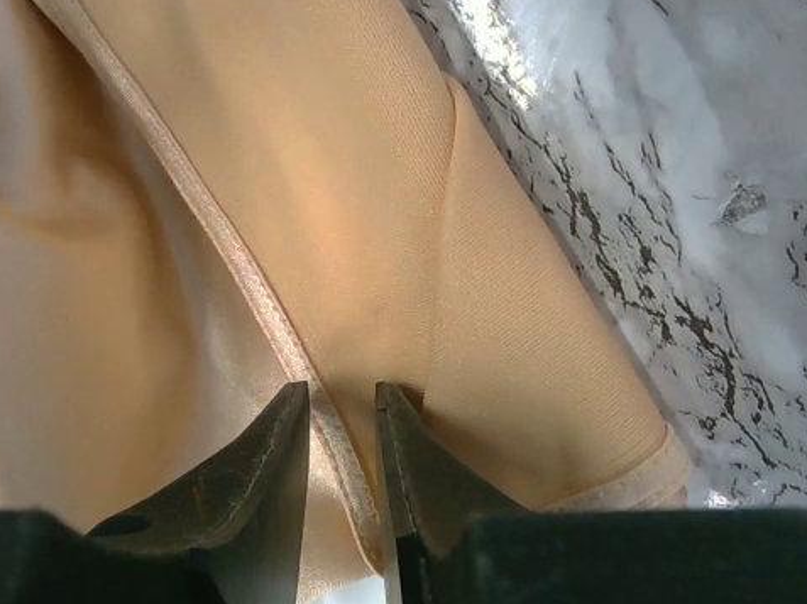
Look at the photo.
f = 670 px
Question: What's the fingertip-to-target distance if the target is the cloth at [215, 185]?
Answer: around 56 mm

